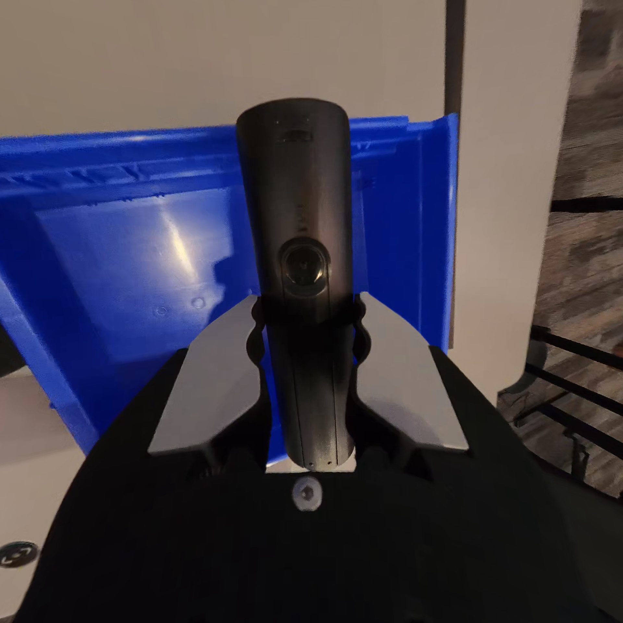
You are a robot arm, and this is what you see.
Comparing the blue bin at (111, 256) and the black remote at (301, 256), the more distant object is the blue bin.
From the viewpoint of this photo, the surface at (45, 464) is 24.2 centimeters away.
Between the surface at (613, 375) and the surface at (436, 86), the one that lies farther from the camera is the surface at (613, 375).
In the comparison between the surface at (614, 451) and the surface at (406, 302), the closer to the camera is the surface at (406, 302).
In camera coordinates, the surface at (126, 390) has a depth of 24.1 centimeters.
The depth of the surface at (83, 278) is 20.5 centimeters.
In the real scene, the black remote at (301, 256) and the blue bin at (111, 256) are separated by 18.5 centimeters, point to point.
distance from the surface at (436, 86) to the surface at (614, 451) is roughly 236.7 centimeters
